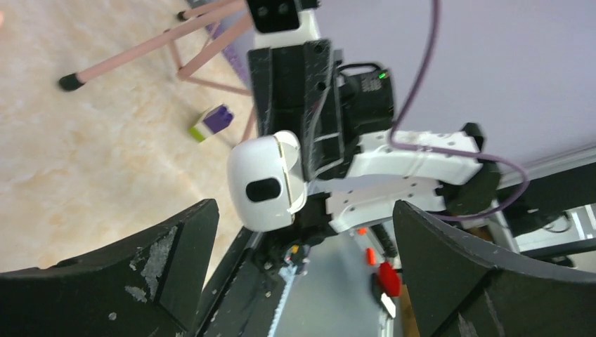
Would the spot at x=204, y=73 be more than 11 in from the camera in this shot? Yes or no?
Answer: yes
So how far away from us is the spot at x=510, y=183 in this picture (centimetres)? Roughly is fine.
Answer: 76 cm
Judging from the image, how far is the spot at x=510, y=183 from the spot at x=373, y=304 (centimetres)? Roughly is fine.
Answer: 51 cm
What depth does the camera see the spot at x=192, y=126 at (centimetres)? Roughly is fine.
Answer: 55 cm
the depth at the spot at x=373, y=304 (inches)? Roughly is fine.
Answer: 36 in
